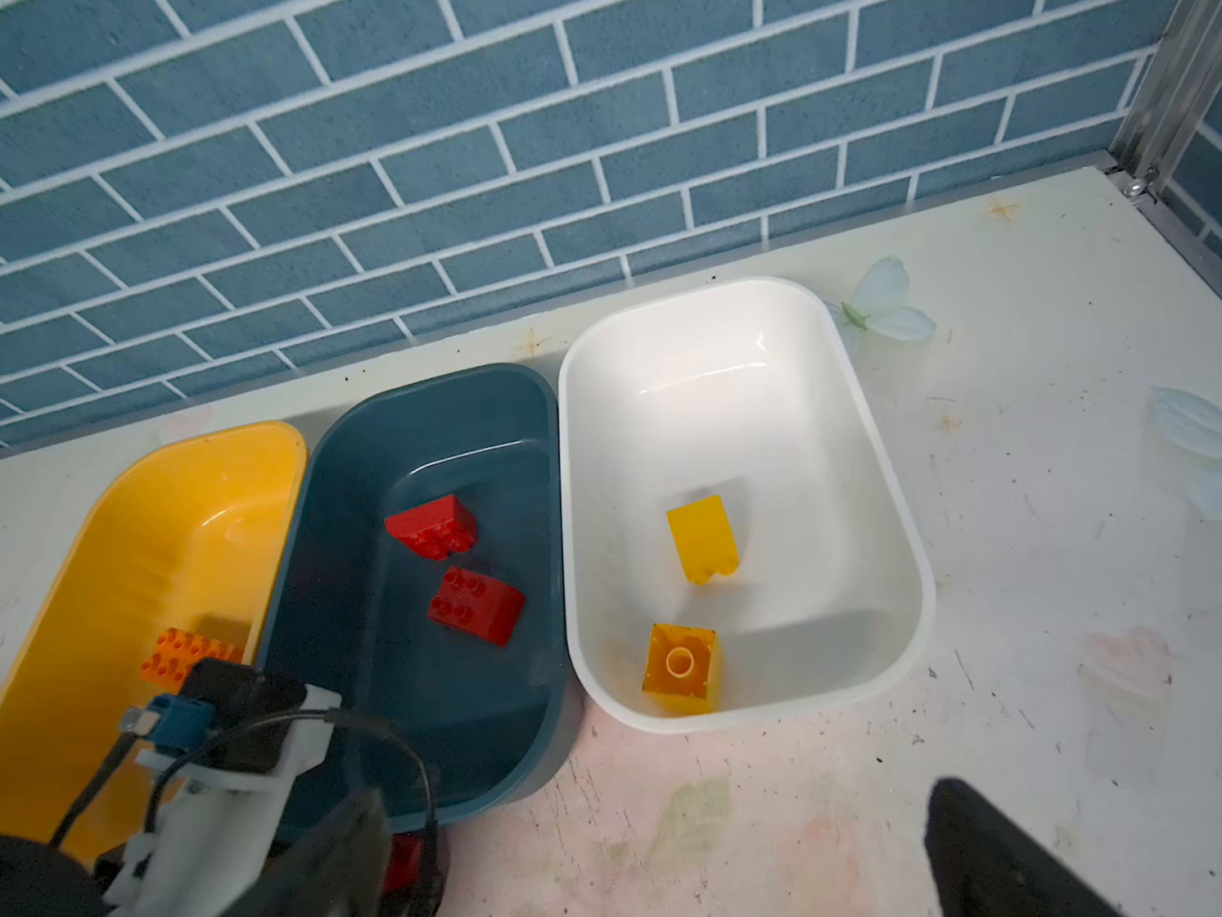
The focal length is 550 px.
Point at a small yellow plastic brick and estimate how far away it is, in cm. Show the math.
Location: (699, 522)
Edge pixels: (693, 503), (714, 574)
Size in the image = √((714 - 693)² + (574 - 503)²) = 74 px
Physical size ≈ 3.9 cm
Depth = focal length × physical size / size in the image = 550 × 3.9 / 74 = 29.0 cm
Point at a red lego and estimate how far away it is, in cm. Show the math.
Location: (475, 604)
Edge pixels: (439, 590), (517, 619)
Size in the image = √((517 - 439)² + (619 - 590)²) = 83 px
Physical size ≈ 5.0 cm
Depth = focal length × physical size / size in the image = 550 × 5.0 / 83 = 33.1 cm
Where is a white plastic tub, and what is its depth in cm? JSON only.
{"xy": [710, 393], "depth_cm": 39.0}
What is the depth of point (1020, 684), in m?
0.271
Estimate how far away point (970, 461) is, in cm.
33.3
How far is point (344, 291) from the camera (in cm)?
48.9
